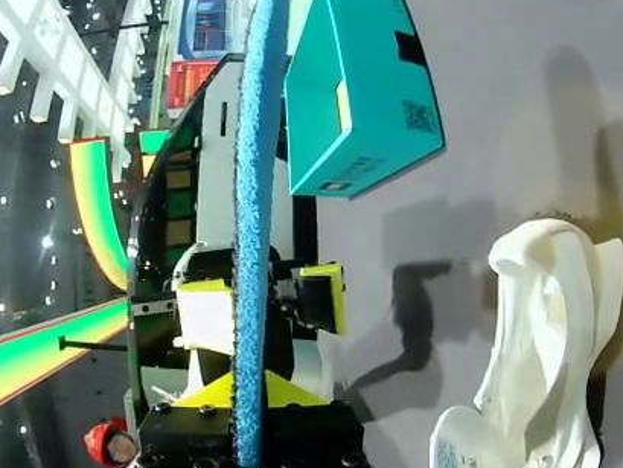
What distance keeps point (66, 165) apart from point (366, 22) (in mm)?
7652

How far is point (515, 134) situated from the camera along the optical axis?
0.908ft

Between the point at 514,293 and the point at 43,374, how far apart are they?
7.072 m

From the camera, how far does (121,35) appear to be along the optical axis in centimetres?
582.6

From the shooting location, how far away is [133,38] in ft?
19.850

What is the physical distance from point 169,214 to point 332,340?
89.30 inches

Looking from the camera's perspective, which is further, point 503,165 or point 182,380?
point 182,380

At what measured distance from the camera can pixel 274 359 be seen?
20.9cm

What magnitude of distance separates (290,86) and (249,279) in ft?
2.490

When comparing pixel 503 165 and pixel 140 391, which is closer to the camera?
pixel 503 165

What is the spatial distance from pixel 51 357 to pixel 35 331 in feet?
2.113

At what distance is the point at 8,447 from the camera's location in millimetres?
2864

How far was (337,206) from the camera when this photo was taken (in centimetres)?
83.6

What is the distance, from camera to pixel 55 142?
522.8 centimetres

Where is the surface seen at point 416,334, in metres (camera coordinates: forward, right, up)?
(0.463, 0.166, -0.149)

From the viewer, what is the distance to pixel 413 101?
1.292ft

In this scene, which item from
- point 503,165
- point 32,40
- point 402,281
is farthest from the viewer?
point 32,40

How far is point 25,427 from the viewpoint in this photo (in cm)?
348.0

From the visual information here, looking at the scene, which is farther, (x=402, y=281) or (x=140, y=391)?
(x=140, y=391)

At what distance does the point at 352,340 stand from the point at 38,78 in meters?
7.663

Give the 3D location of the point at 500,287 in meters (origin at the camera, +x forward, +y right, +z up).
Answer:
(0.207, 0.141, -0.035)

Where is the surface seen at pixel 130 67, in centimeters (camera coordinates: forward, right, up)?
(621.9, -416.2, 419.0)

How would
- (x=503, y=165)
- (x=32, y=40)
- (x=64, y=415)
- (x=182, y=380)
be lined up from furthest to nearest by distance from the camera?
(x=64, y=415) → (x=32, y=40) → (x=182, y=380) → (x=503, y=165)
